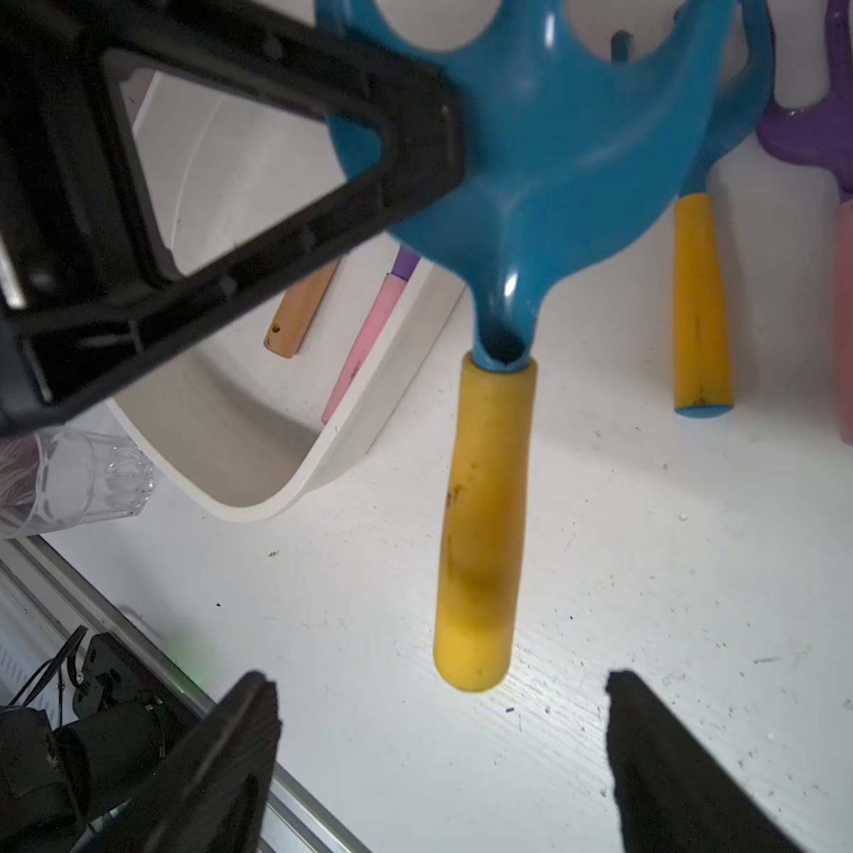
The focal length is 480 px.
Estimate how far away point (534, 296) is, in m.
0.103
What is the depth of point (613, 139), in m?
0.091
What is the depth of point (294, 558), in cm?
33.9
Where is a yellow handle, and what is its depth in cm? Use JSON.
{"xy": [486, 492], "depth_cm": 10.6}
